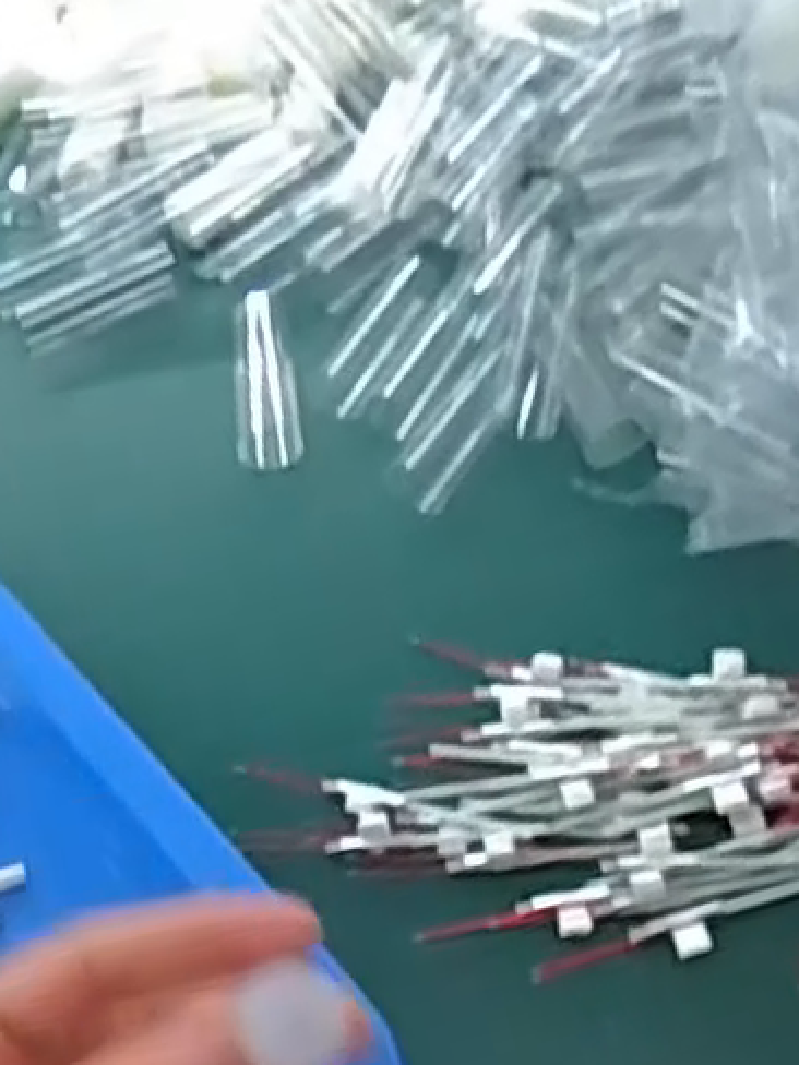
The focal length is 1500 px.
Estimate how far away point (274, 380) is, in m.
0.486
